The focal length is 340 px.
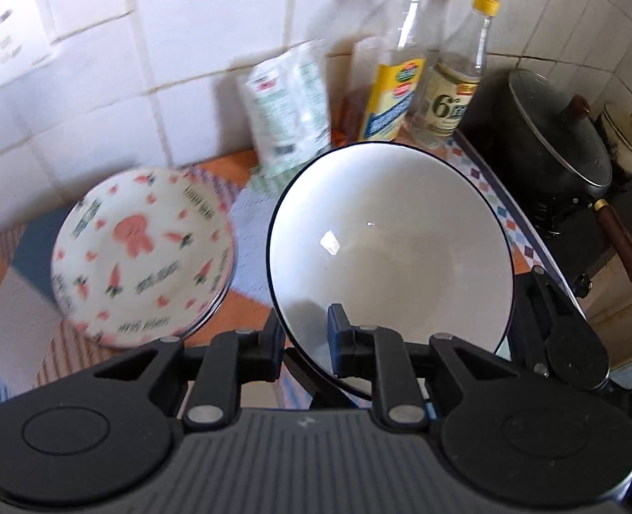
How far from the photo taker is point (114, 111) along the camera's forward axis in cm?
29.2

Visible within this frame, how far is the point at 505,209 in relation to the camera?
451mm

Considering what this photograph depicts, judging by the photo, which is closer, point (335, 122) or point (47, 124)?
point (47, 124)

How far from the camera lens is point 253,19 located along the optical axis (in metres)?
0.27

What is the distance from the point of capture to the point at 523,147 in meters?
0.44

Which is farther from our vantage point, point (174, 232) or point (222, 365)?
point (174, 232)

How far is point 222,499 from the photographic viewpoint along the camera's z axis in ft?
0.14

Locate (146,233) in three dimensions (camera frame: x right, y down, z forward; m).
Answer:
(-0.181, -0.024, 0.336)

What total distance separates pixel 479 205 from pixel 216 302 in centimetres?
22.8

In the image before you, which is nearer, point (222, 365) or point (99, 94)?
point (222, 365)

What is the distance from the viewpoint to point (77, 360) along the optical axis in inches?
11.23

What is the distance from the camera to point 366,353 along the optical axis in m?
0.10

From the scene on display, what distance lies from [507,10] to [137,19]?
50.1 centimetres

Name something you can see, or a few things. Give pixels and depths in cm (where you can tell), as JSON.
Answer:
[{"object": "plastic packet", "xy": [290, 107], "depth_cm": 34.5}, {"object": "clear bottle", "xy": [456, 94]}, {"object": "plate", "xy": [138, 255], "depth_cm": 32.5}, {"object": "yellow-labelled bottle", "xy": [397, 84], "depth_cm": 33.4}, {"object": "black lidded pot", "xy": [548, 135], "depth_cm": 38.9}]

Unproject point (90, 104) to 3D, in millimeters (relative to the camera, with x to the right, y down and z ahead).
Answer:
(-229, -152, 269)

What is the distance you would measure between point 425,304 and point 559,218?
513 mm

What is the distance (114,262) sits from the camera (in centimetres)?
31.7

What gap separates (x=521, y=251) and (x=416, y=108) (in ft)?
0.86
